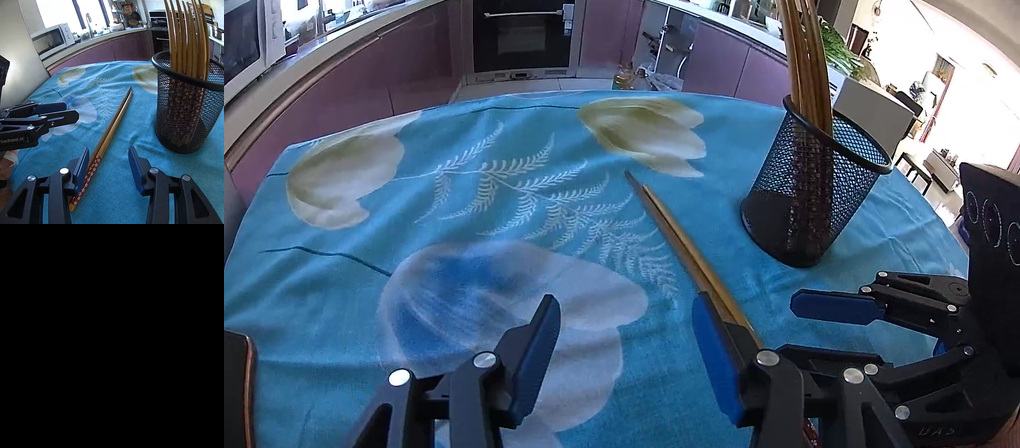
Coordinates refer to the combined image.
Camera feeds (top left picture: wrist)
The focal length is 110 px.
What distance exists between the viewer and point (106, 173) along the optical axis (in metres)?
0.117

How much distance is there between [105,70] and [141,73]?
0.102 metres

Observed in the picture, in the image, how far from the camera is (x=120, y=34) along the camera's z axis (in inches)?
43.23

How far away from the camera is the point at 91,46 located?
80.2 cm

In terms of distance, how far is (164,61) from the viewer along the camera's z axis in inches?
4.25

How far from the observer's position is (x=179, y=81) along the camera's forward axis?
0.073 metres

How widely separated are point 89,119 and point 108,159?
0.281 ft

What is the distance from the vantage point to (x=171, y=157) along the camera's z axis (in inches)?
4.43

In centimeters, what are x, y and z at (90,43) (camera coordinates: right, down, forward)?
(-16.7, -56.0, 78.2)

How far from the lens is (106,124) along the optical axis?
0.574ft

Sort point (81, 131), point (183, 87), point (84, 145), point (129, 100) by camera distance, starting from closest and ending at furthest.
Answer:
point (183, 87)
point (84, 145)
point (81, 131)
point (129, 100)

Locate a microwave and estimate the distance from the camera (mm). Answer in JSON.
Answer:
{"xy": [52, 39], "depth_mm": 677}

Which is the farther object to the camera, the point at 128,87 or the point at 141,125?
the point at 128,87

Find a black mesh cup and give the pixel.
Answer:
(191, 109)

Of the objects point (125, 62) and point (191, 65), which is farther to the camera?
point (125, 62)

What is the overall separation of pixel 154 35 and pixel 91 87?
88.13 inches

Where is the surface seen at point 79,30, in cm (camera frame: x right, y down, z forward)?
(-47.3, -127.2, 134.8)

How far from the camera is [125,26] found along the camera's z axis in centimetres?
191.8

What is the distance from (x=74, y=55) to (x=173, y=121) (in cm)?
79.1
